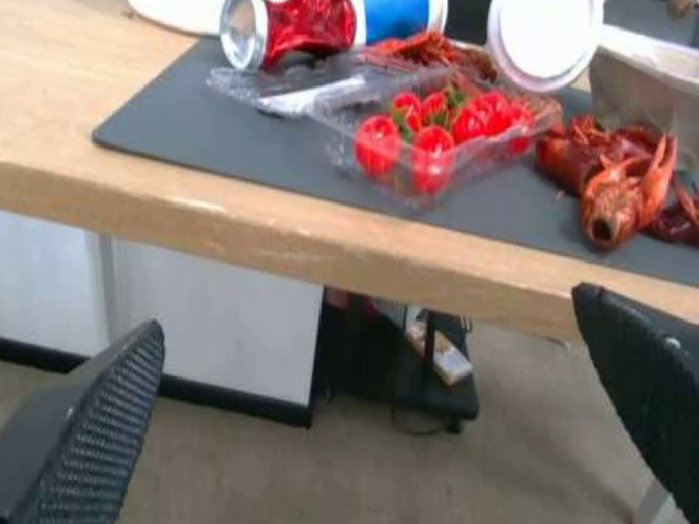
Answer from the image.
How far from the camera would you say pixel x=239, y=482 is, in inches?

39.3

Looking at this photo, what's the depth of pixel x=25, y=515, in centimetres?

6.7

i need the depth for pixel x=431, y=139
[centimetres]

29.1

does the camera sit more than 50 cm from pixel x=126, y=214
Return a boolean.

false

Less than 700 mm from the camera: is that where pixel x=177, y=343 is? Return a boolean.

false

